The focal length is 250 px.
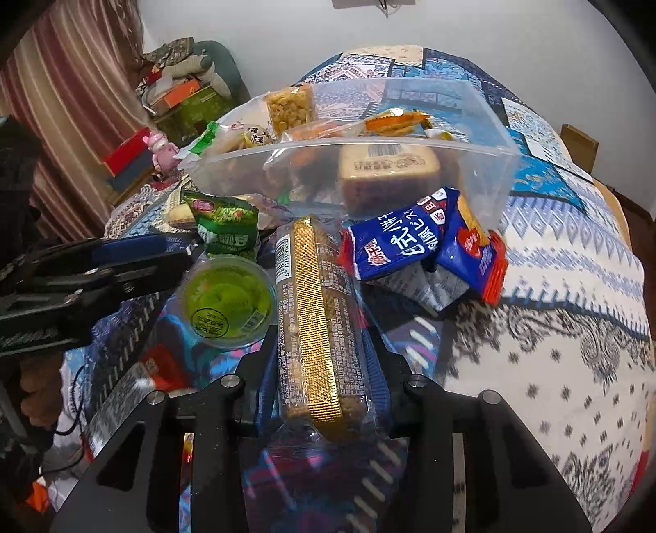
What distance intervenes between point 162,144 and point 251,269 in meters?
1.06

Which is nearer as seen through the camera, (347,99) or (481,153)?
(481,153)

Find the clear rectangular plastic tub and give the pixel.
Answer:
(484, 181)

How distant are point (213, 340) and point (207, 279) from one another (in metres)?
0.04

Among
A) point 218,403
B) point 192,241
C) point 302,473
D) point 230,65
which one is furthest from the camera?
point 230,65

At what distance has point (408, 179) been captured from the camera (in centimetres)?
14.3

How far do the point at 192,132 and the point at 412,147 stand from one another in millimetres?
1597

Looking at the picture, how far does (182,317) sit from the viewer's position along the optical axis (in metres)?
0.16

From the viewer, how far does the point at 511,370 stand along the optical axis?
9.4cm

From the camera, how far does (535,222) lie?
14.4 centimetres

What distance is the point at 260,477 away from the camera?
8.9 centimetres

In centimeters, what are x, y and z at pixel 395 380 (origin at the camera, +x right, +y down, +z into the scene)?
(2.5, 3.6, 7.7)

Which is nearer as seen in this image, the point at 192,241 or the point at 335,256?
the point at 335,256

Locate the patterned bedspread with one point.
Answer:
[574,287]

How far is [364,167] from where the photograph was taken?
5.76 inches

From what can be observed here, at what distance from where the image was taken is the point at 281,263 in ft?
0.41

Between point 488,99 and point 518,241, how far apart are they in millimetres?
371

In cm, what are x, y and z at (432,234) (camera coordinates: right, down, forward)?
(4.9, -1.6, 10.2)

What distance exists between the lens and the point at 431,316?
0.13 meters
